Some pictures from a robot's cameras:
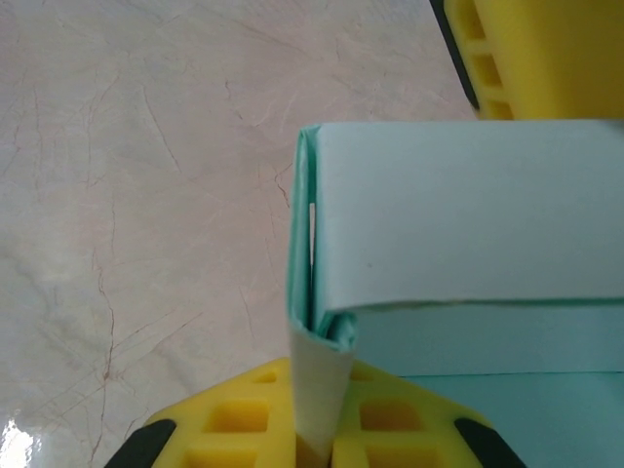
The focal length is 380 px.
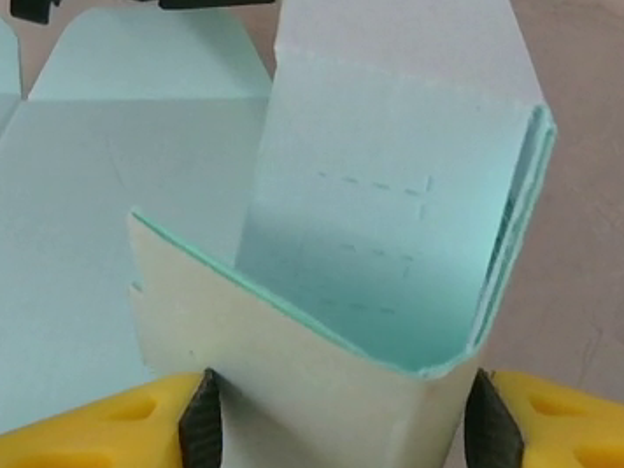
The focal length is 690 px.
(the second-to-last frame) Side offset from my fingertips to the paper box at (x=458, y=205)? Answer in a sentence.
For the fingers to line up with the paper box at (x=458, y=205), the hand should shift 1.9 cm right.

